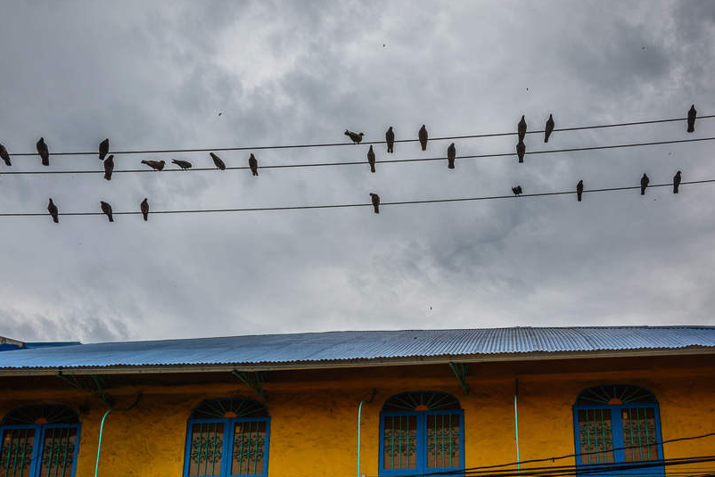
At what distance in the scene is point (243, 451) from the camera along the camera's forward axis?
15.0m

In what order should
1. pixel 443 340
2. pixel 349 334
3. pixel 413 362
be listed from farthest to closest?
pixel 349 334, pixel 443 340, pixel 413 362

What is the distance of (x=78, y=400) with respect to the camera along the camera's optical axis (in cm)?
1575

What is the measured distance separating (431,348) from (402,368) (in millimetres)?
630

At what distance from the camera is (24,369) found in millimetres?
14559

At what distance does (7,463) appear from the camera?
15.4m

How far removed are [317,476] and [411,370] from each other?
248 cm

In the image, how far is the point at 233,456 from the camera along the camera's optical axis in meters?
14.9

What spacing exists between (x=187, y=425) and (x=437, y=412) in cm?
454

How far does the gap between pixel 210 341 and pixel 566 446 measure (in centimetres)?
901

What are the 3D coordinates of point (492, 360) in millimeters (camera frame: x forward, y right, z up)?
(13659, 2193, -1987)

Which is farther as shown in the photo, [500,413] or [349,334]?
[349,334]

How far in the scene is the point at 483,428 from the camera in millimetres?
14460

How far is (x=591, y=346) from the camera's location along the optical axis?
14058mm

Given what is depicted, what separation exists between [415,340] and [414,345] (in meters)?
1.30

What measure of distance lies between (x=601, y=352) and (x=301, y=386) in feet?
17.5

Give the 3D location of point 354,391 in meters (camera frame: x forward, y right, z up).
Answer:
(15.12, -0.06, -2.77)

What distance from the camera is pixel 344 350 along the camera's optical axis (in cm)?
1550

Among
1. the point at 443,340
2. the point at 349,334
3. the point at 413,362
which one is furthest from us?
the point at 349,334

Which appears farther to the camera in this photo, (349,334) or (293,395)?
(349,334)

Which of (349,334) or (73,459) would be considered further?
(349,334)

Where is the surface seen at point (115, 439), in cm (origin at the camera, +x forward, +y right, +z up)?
(1530, -443, -368)

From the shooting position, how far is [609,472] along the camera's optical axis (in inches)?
543
